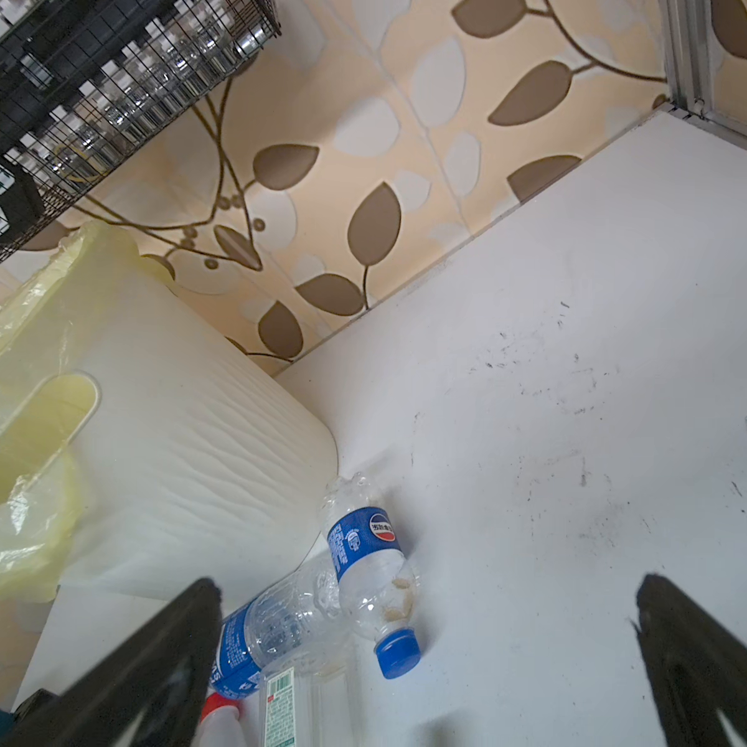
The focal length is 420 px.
To line the blue label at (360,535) up with the gripper, the robot's other arm would have to move it in this image to the right.
On the horizontal axis of the image, the bottle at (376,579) is positioned relative to the gripper on the left.
